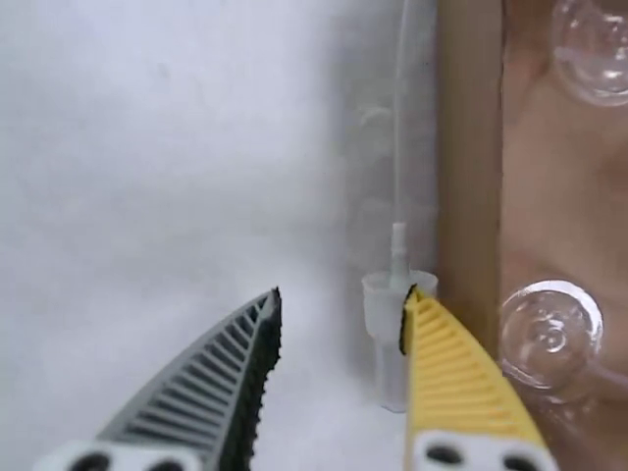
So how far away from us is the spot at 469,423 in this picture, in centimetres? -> Maybe 8.3 centimetres.
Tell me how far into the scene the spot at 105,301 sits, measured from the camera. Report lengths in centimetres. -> Somewhere near 14.7 centimetres.
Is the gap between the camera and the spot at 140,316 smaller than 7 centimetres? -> No
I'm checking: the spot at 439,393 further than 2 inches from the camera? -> Yes
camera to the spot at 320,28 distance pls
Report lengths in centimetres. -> The depth is 13.3 centimetres.
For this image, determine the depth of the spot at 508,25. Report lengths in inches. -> About 5.2 inches.
